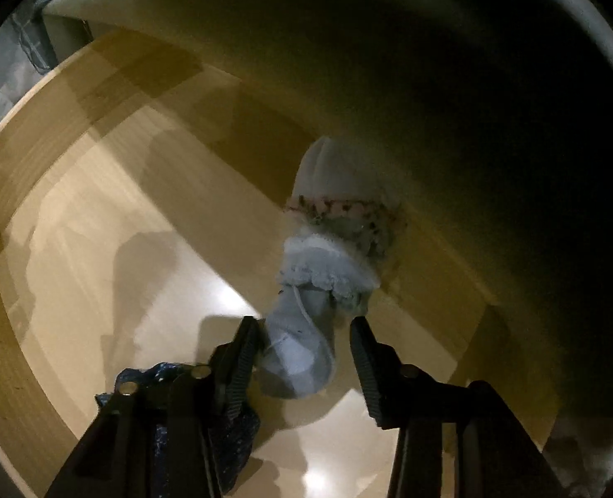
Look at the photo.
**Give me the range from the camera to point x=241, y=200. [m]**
approximately 0.152 m

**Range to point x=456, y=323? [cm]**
approximately 15.5 cm

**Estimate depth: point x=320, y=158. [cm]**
approximately 12.3 cm

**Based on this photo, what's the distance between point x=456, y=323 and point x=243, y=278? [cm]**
approximately 14.8 cm

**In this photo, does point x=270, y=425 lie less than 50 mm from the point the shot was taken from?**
no

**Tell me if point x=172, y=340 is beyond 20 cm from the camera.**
no

